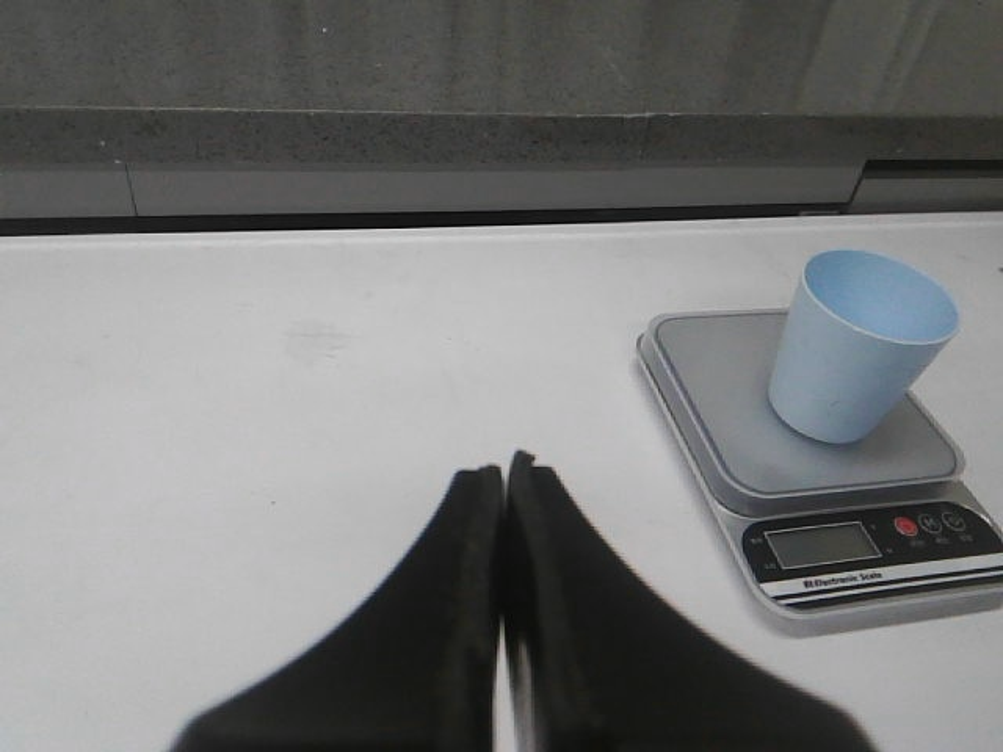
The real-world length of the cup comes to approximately 10.0 cm.
